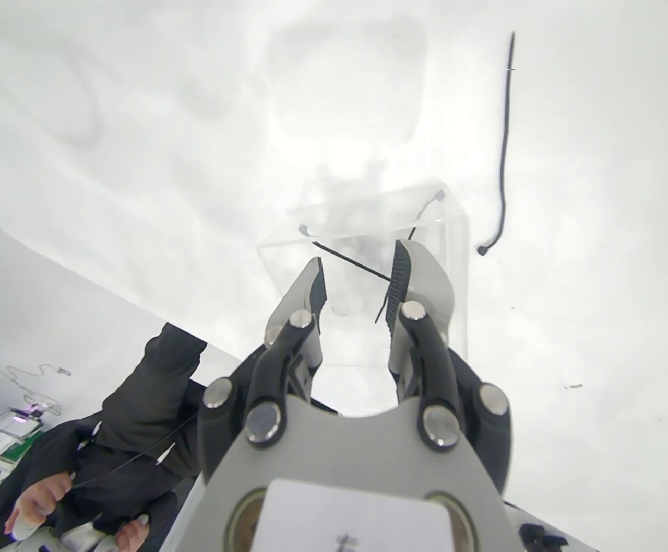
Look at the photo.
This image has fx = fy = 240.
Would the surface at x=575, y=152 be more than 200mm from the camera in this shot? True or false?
False.
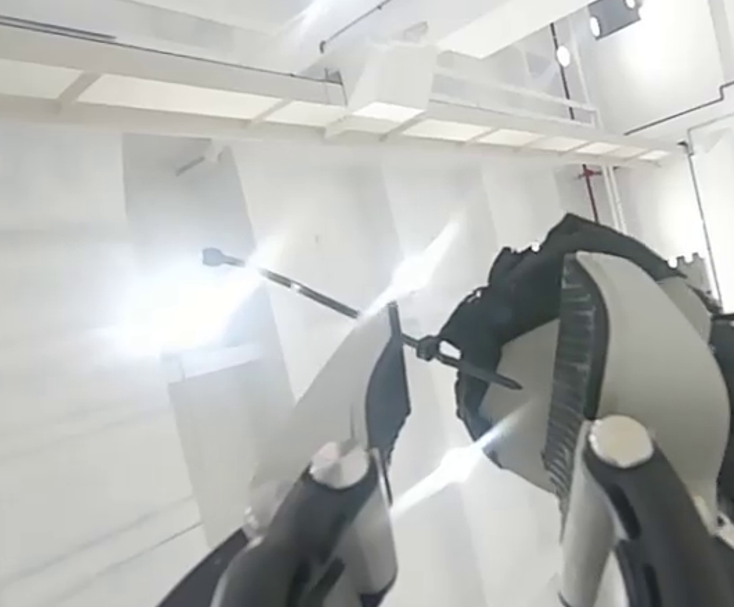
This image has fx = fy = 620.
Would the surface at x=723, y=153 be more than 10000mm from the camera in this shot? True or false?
False.
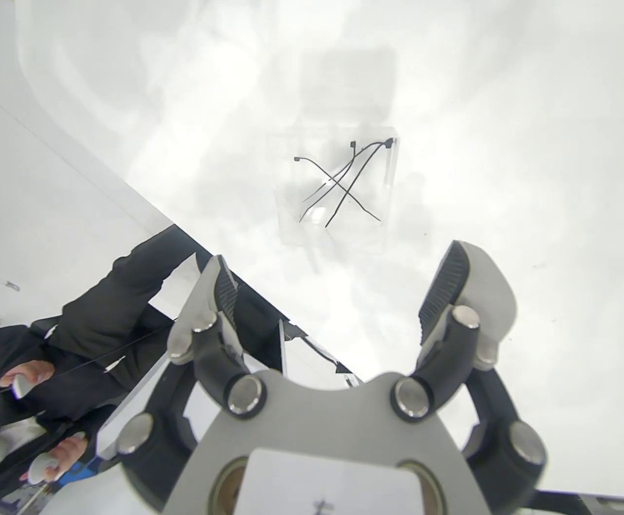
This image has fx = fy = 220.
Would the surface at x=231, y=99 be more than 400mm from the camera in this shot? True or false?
False.
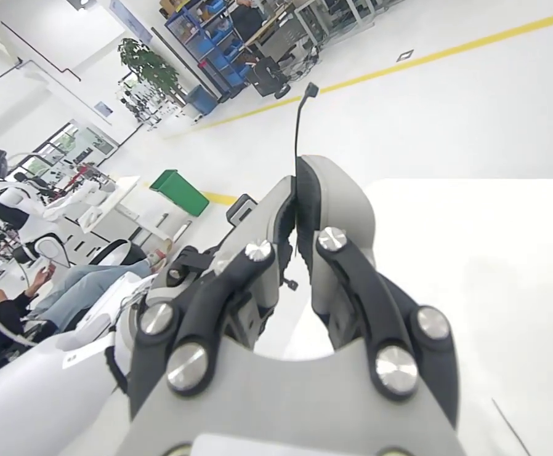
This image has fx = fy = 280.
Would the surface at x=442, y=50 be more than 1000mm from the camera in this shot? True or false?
True.
